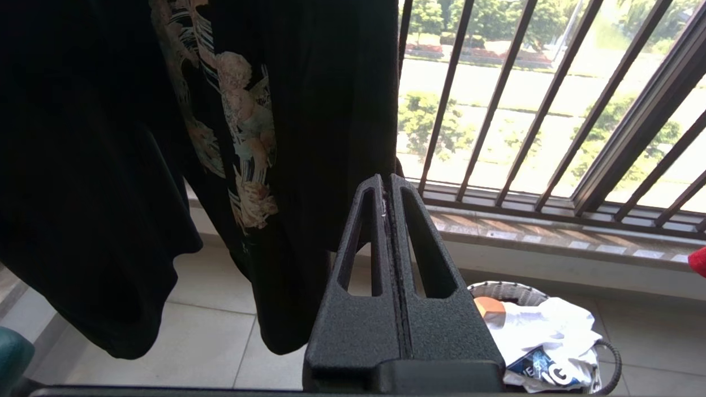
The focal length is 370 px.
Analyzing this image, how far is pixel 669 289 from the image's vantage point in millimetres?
1284

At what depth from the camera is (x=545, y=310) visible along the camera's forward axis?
93.3cm

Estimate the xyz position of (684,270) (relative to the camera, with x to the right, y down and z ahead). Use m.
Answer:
(1.074, 0.234, 1.188)

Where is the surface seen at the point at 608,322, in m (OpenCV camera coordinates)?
(0.914, 0.445, 1.308)

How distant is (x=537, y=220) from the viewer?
1.25 m

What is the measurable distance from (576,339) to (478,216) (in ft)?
1.56

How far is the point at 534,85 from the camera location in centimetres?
98.4

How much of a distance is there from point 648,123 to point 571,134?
18.2 centimetres

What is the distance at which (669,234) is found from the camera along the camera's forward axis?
1.21m

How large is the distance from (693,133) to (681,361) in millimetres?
775

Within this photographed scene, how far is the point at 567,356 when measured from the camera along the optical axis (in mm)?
859

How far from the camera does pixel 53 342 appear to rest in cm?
117.0

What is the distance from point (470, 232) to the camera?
3.958 feet

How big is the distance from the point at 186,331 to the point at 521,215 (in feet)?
3.90

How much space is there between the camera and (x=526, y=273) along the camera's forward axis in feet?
4.35

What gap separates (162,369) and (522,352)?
1.05 m

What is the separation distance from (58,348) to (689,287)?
6.894 feet

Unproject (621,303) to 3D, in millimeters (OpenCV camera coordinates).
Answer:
(997, 392, 1359)
